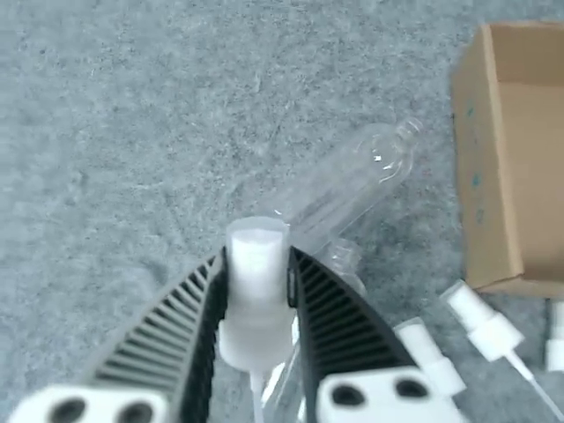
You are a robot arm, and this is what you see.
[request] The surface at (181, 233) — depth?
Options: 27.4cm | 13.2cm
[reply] 27.4cm
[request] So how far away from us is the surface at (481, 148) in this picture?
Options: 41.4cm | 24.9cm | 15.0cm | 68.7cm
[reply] 24.9cm
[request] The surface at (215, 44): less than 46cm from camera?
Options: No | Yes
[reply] Yes
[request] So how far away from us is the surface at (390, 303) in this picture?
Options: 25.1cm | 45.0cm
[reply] 25.1cm
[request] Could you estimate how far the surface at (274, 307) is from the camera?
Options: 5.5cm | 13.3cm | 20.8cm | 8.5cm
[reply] 13.3cm
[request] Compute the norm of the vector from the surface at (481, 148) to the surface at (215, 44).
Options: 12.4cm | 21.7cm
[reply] 21.7cm
